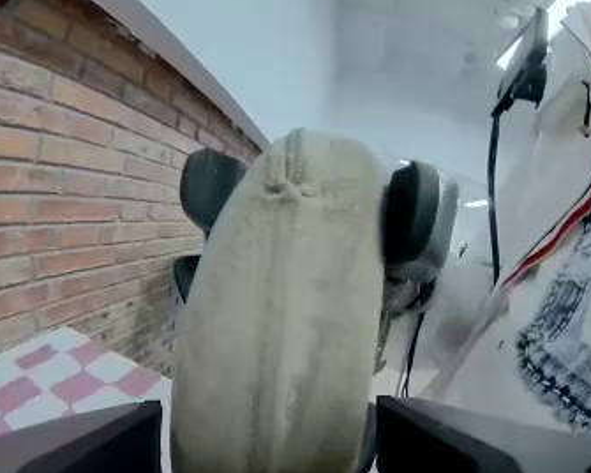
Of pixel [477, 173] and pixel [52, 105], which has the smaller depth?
Of pixel [477, 173] and pixel [52, 105], nearest the camera position is pixel [52, 105].

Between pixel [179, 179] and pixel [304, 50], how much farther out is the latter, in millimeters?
From the viewpoint, pixel [304, 50] is farther than pixel [179, 179] by approximately 555 millimetres.

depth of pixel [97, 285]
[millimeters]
The distance between the lens and pixel [97, 285] is 567 millimetres.

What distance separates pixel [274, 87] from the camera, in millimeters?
Pixel [274, 87] has a depth from the camera of 1125 millimetres.

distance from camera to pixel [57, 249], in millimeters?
In this image, the depth of pixel [57, 249] is roughly 437 millimetres.

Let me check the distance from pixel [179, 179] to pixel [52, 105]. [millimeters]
The distance from pixel [179, 179] to pixel [52, 105] is 486 millimetres.

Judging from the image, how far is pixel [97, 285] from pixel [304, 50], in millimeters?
The straight-line distance between pixel [97, 285] and pixel [304, 50] is 1547 millimetres.

